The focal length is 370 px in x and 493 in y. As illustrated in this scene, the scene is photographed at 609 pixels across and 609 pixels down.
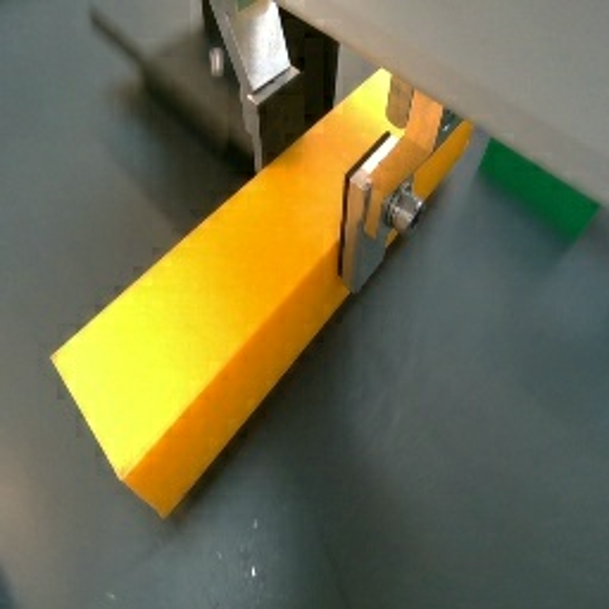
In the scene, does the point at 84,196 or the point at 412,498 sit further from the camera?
the point at 84,196

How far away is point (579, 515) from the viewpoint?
0.464ft

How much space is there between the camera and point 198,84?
0.782 feet

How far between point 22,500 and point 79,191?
0.408 ft

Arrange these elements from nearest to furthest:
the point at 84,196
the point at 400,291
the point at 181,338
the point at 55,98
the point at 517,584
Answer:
the point at 181,338 < the point at 517,584 < the point at 400,291 < the point at 84,196 < the point at 55,98

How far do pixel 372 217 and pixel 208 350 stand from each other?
5.6 centimetres

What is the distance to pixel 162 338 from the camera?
0.107 m

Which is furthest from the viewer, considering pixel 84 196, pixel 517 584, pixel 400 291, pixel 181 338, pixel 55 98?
pixel 55 98

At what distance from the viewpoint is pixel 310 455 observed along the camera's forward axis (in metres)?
0.148

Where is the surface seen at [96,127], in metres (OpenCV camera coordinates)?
(-0.125, -0.083, 0.229)

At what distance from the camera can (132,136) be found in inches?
8.90

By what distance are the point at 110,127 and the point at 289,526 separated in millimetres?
205

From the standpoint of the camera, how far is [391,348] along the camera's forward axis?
0.556ft

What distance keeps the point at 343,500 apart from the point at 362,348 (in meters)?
0.051

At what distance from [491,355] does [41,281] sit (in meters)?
0.216

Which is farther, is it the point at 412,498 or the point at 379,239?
the point at 412,498

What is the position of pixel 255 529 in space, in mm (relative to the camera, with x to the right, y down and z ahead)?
(-15, 62, 136)

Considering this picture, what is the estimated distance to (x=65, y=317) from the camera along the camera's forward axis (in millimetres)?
171

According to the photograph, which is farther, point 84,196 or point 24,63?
point 24,63

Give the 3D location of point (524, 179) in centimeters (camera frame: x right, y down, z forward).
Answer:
(12.6, -5.2, 20.4)

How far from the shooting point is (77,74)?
0.251 meters

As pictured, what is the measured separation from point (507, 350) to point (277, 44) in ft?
0.462

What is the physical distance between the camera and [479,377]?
165mm
